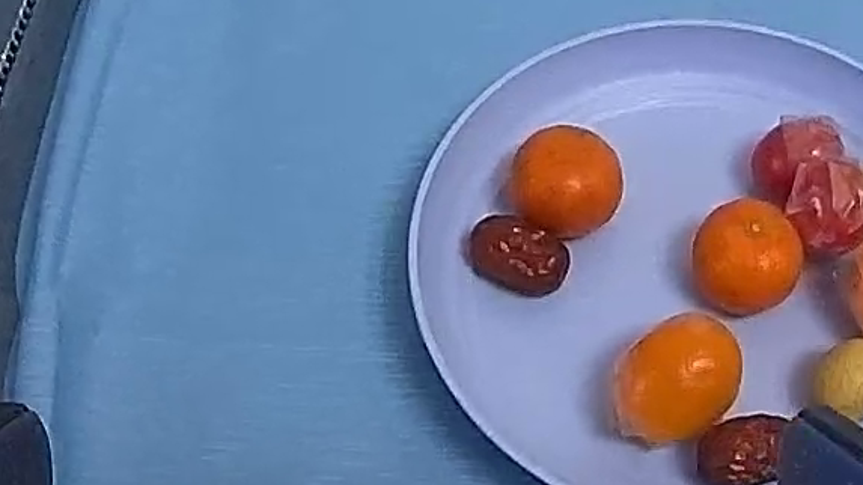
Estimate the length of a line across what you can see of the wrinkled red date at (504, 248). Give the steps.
True span ≈ 3.4 cm
Endpoints: (470, 232), (563, 278)
Apparent span = √((563 − 470)² + (278 − 232)²) = 104 px
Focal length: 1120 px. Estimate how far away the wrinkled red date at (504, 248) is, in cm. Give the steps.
Distance from the camera = focal length × true span ÷ apparent span = 1120 × 3.4 ÷ 104 = 36.6 cm
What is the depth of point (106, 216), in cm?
39.4
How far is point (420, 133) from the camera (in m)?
0.422
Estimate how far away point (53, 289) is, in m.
0.362
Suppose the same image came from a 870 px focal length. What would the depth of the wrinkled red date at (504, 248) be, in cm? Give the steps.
Distance from the camera = focal length × true span ÷ apparent span = 870 × 3.4 ÷ 104 = 28.4 cm
